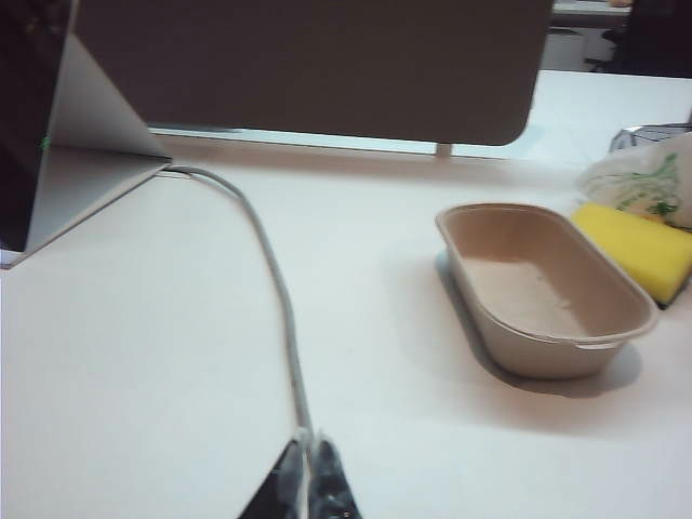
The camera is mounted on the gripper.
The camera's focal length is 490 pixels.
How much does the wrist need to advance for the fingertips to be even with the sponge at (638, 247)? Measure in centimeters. 30.9 cm
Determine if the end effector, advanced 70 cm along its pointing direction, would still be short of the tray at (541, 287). Nope
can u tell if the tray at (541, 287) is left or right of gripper Right
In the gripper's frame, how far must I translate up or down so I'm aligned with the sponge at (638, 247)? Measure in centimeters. Down: 8.2 cm
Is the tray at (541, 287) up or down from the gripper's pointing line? Down
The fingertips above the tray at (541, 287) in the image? Nope
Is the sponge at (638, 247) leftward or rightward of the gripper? Right
